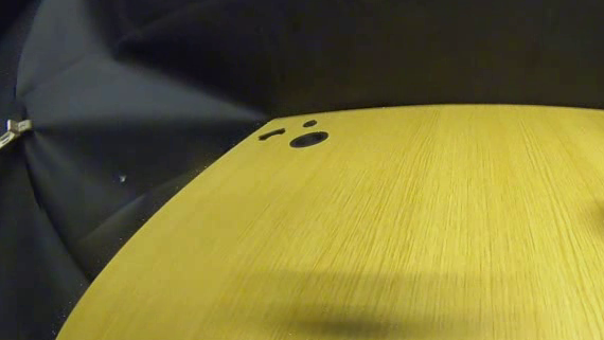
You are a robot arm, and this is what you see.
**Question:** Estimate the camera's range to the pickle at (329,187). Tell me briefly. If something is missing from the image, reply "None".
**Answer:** None

**Question:** The surface at (291,294) is how far from the camera? Tell me briefly.
**Answer:** 8.1 inches, roughly.

**Question:** Distance, the wooden desktop at (419,251) to the surface at (513,204)? Tell me briefly. If something is missing from the image, reply "None".
**Answer:** roughly 3.7 inches

**Question:** Distance of the surface at (281,106) relative to the surface at (354,127)? Tell me briefly.
**Answer:** Approximately 6.7 inches.

